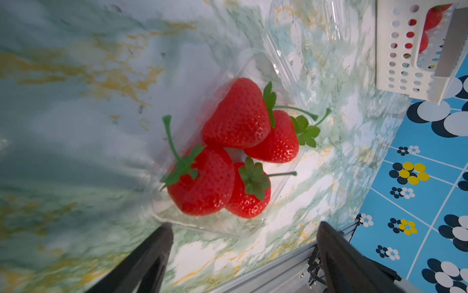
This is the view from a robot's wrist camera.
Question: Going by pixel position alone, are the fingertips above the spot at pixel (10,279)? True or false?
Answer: true

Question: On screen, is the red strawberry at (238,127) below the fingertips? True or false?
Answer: false

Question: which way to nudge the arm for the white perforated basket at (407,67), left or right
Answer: right

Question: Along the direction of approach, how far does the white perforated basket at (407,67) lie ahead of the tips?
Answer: 7.3 inches

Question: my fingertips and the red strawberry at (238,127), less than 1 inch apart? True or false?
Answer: false

